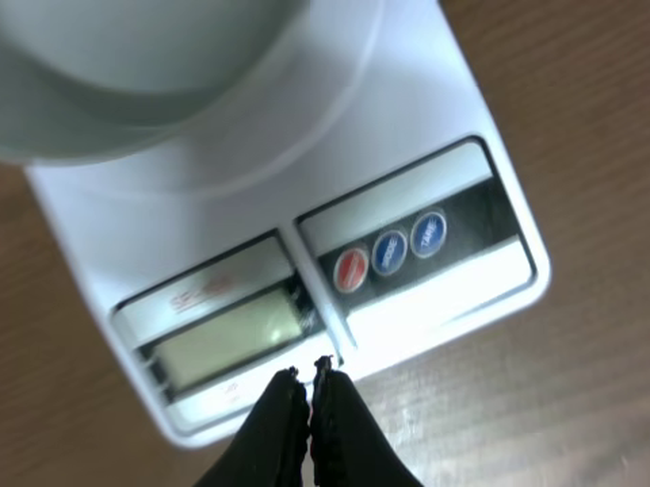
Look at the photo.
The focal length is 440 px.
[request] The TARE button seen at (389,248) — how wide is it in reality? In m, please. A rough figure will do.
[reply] 0.01 metres.
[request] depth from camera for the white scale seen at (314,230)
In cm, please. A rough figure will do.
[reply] 15 centimetres.
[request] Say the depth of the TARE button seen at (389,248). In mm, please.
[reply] 149 millimetres.
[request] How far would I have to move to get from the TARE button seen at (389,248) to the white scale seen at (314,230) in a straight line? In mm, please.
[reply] 26 millimetres.
